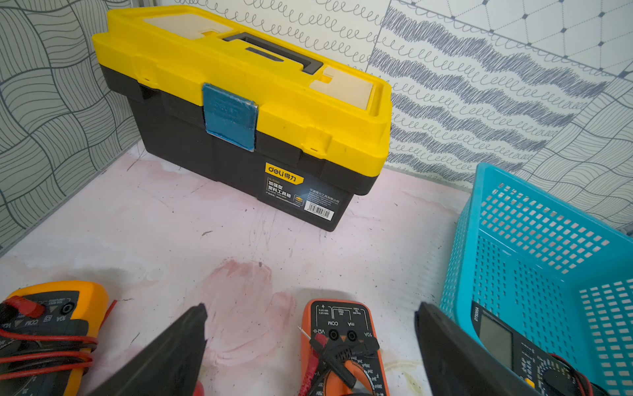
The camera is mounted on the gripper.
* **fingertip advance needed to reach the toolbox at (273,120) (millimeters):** 181
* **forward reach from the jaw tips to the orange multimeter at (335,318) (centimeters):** 9
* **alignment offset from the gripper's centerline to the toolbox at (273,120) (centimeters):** left by 4 and up by 5
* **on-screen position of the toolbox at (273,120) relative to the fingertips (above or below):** above
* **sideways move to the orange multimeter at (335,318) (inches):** right by 1
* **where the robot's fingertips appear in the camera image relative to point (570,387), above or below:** above
